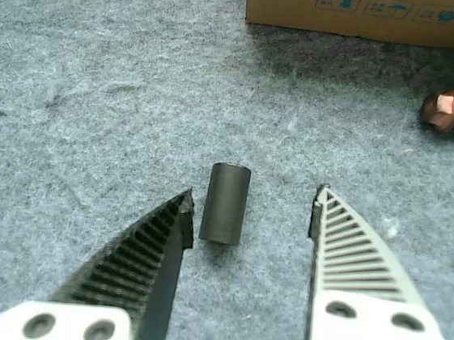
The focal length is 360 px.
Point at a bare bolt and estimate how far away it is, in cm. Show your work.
Location: (444, 110)
Opposite edges: (443, 92), (450, 130)
Span in pixels = √((450 − 443)² + (130 − 92)²) = 39 px
True span ≈ 1.7 cm
Distance = focal length × true span ÷ span in pixels = 360 × 1.7 ÷ 39 = 15.7 cm
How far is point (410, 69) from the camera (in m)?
0.183
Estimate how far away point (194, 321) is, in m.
0.155
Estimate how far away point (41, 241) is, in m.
0.169
